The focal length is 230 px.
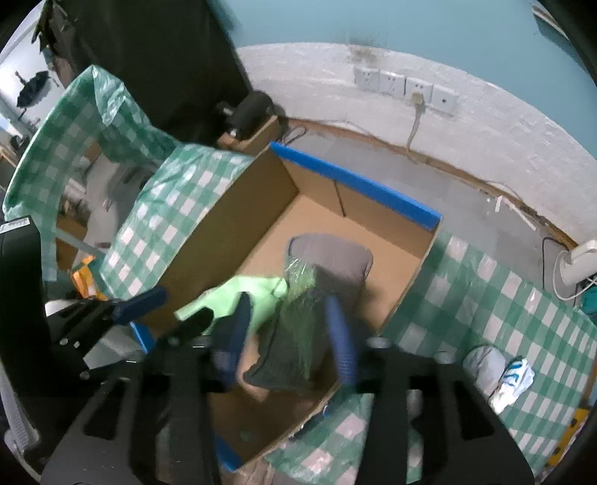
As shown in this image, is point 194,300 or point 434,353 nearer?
point 434,353

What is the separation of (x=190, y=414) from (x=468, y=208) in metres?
0.885

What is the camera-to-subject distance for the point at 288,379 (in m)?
0.197

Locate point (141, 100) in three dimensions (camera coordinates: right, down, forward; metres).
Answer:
(-0.477, -0.456, 0.525)

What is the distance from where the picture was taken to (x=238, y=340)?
0.291ft

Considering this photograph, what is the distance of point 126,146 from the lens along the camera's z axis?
0.485m

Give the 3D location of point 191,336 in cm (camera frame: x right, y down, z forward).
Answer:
(-6.0, 5.9, 12.5)

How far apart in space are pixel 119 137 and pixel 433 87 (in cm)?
88.9

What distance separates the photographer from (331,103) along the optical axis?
0.752 metres

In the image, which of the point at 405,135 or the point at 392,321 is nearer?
the point at 392,321

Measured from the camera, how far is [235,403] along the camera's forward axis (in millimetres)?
239

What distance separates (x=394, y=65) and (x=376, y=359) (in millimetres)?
736

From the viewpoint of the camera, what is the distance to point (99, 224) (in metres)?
1.171

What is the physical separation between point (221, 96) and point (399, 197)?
0.888 m

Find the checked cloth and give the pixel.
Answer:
[522,321]

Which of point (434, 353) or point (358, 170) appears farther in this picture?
point (358, 170)

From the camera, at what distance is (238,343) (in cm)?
8.7

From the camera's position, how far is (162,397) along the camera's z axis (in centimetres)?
6.1
